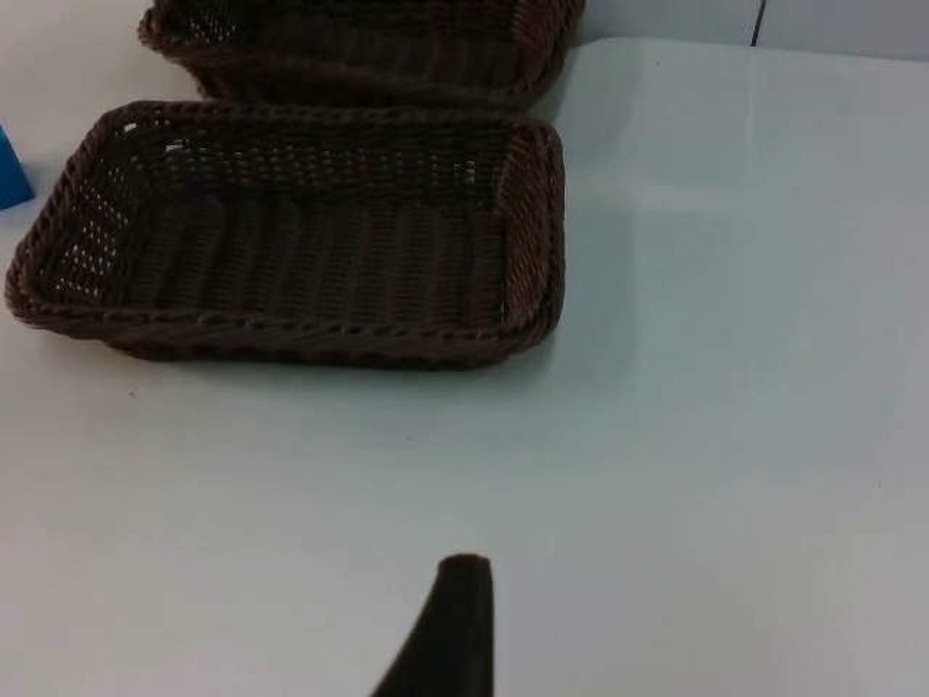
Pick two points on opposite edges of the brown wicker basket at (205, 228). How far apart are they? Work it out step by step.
Real size ≈ 29.3 cm
Edge pixels: (34, 225), (562, 243)
Size in the image = √((562 − 34)² + (243 − 225)²) = 528 px
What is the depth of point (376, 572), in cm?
42.5
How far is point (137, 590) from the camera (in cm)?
42.3
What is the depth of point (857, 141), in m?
0.630
